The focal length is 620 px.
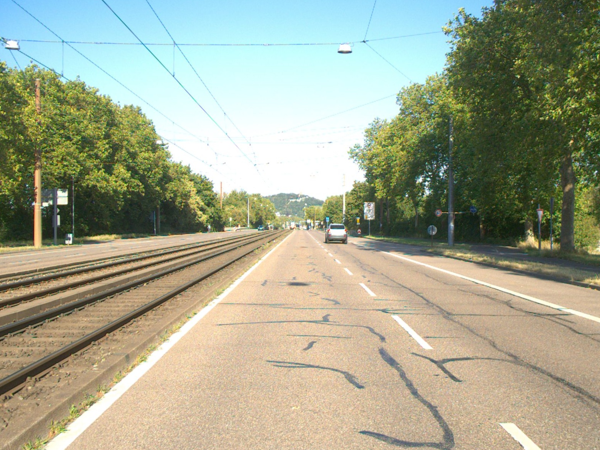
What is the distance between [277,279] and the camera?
691 inches

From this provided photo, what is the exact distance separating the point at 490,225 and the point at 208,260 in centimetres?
4123

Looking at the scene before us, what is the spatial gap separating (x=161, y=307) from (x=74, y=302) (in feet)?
7.67

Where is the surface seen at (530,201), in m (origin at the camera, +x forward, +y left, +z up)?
(49.83, -18.74, 1.84)

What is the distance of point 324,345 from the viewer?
7933 mm

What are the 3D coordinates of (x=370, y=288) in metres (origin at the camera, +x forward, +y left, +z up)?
(15.16, -1.74, -1.49)

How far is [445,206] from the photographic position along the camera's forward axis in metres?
59.7

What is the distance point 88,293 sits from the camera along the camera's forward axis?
1446cm

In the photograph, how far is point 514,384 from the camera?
605 centimetres

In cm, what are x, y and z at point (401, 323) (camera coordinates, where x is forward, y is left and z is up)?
(988, -163, -150)

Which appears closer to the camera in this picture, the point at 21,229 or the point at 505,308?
the point at 505,308

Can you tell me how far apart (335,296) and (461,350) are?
592 centimetres

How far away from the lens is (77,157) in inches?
2392

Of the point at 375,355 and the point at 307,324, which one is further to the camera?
the point at 307,324

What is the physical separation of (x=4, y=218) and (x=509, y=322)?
6400 centimetres

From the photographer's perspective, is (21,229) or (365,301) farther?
(21,229)

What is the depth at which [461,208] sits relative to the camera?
5906 centimetres

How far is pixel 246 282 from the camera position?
16.2 meters

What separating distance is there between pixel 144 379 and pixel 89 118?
210ft

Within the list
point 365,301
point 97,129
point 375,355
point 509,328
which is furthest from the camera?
point 97,129

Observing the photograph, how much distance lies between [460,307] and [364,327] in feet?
10.6

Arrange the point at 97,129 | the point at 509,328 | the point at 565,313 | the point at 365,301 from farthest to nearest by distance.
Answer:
the point at 97,129, the point at 365,301, the point at 565,313, the point at 509,328

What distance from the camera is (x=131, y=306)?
12941mm
